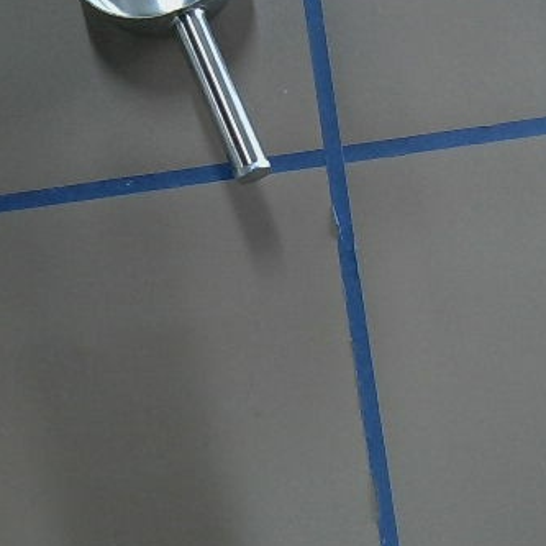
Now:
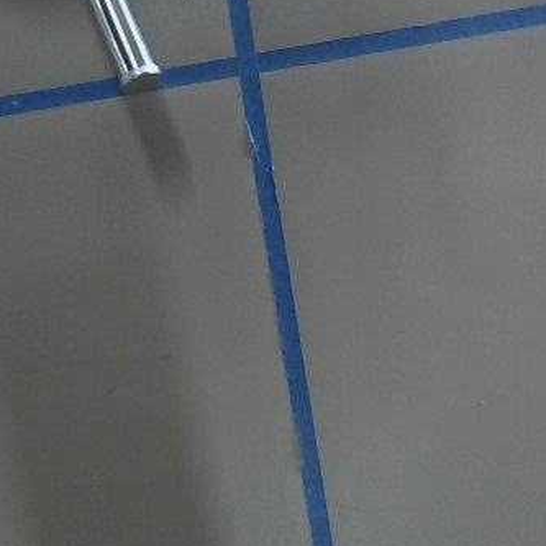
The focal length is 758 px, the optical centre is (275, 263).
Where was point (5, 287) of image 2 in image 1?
[113, 348]
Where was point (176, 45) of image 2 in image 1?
[272, 137]
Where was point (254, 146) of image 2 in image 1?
[339, 228]
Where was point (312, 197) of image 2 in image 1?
[389, 274]
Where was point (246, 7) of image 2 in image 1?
[334, 106]
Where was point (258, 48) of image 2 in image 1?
[343, 142]
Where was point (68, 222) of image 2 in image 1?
[171, 290]
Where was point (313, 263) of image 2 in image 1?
[390, 332]
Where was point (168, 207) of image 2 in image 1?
[261, 279]
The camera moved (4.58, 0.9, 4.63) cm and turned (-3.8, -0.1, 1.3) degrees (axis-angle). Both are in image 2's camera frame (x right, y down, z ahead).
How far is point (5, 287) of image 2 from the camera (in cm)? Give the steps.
In image 1: (113, 348)
Lens distortion: small
Corrected for the turn = (113, 348) rotated by (3.8, 0.1, -1.3) degrees = (117, 301)
Shift in x = 117 - 5 = 112 px
Pixels from centre = 117 - 275 = -158 px
Depth = (focal length * move right - pixels from centre * move ahead) / shift = (758 * 4.58 - (-158) * 4.63) / 112 = (3471.64 - (-731.54)) / 112 = 4203.18 / 112 = 37.5 cm
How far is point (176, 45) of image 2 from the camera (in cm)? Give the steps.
In image 1: (272, 137)
Lens distortion: small
Corrected for the turn = (272, 137) rotated by (3.8, 0.1, -1.3) degrees = (270, 85)
Shift in x = 270 - 176 = 94 px
Pixels from centre = 270 - 275 = -5 px
Depth = (focal length * move right - pixels from centre * move ahead) / shift = (758 * 4.58 - (-5) * 4.63) / 94 = (3471.64 - (-23.15)) / 94 = 3494.79 / 94 = 37.2 cm
